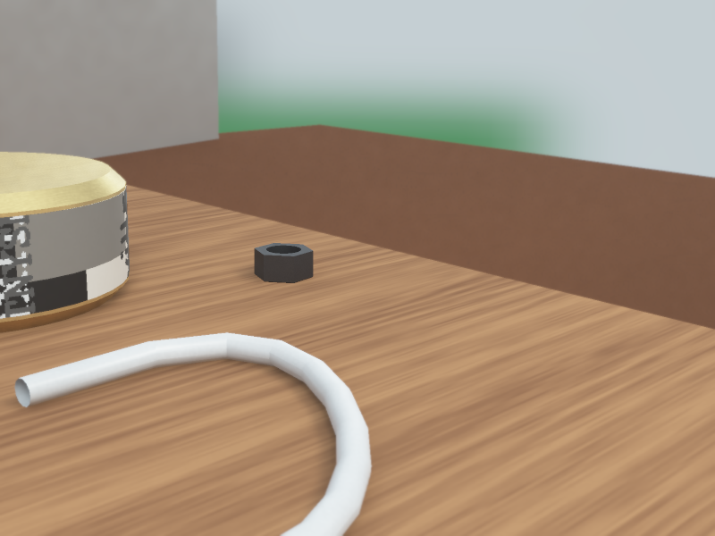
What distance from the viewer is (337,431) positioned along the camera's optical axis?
17.5cm

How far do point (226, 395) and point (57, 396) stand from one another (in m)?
0.035

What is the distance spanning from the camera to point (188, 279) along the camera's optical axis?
0.290 metres

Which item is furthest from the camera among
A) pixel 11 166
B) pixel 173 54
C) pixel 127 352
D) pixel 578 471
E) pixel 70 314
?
pixel 173 54

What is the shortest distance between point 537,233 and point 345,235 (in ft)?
2.186

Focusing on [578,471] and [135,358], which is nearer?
[578,471]

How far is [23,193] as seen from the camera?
9.17 inches

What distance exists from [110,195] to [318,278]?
7.1 cm

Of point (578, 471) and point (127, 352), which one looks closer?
point (578, 471)

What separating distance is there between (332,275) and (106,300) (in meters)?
0.070

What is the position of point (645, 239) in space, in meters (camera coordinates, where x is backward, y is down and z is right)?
(-3.215, -0.095, 0.974)

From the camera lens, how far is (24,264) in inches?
9.17

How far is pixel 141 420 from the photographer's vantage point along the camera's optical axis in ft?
0.618

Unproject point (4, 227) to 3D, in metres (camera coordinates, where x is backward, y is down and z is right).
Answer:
(-0.228, -0.010, -0.085)

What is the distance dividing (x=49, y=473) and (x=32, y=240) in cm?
8.4

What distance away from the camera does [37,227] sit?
233 mm

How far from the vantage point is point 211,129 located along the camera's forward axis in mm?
5526

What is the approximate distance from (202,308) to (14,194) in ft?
0.191

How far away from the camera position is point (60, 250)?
0.239 metres

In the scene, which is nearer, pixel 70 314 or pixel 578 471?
pixel 578 471

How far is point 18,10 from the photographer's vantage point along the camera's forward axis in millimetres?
4204

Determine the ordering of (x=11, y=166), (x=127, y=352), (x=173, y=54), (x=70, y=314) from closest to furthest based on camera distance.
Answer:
(x=127, y=352) → (x=70, y=314) → (x=11, y=166) → (x=173, y=54)

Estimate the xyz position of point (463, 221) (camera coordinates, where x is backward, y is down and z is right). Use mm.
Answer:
(-3434, -166, 382)
